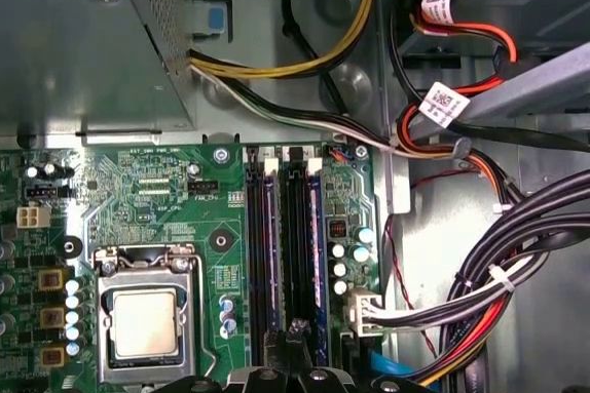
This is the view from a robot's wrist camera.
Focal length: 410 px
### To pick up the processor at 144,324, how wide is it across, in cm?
My estimate is 3.0 centimetres.

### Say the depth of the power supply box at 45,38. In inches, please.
3.9 inches or so.

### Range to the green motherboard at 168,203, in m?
Roughly 0.206 metres.

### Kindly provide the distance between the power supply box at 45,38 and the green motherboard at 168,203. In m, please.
Roughly 0.116 metres.

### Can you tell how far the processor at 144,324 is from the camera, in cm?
I'd say 19.6 centimetres.

